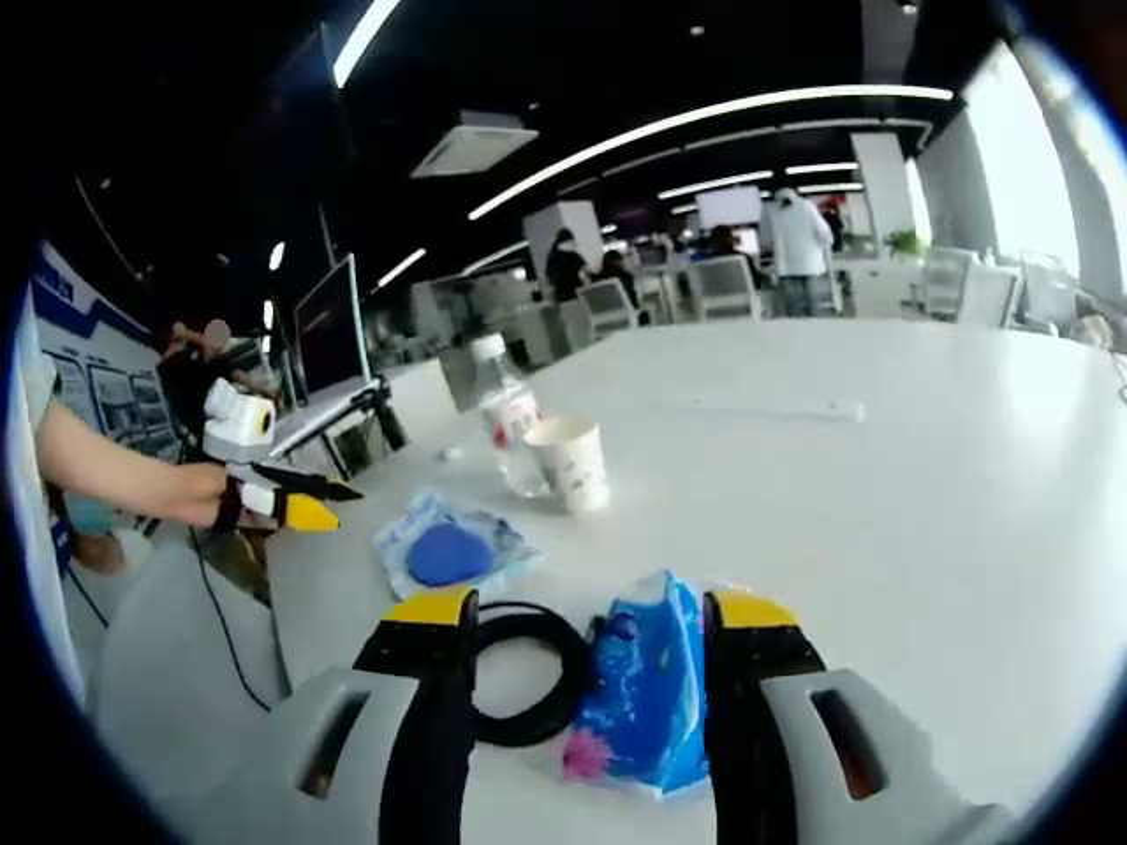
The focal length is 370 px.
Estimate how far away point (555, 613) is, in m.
0.23
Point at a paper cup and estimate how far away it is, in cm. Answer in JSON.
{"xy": [566, 444], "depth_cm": 31.9}
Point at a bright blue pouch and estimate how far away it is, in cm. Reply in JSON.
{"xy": [636, 738], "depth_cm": 13.0}
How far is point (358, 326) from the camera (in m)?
0.54
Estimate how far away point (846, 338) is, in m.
0.62
